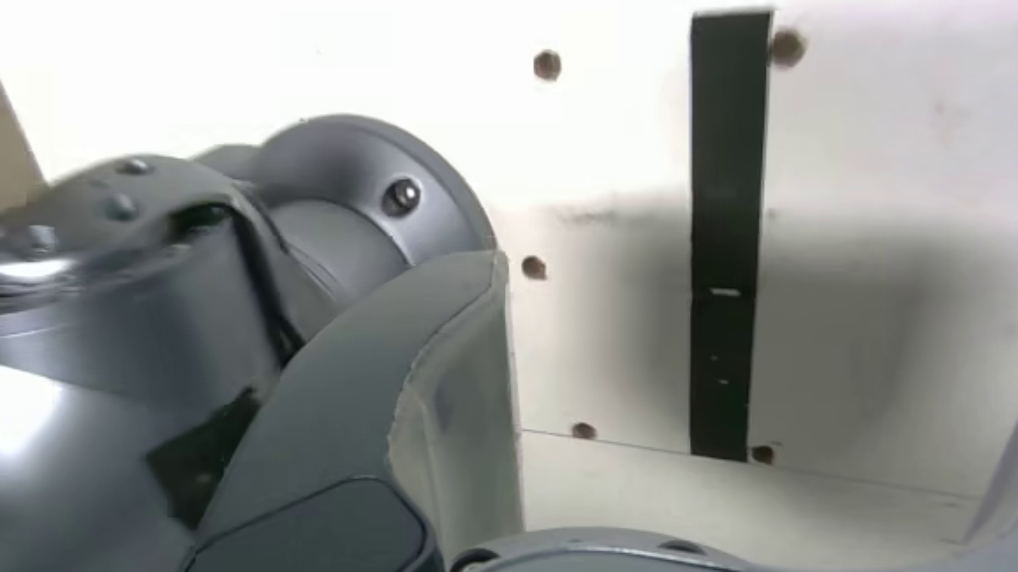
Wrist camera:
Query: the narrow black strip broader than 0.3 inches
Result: yes
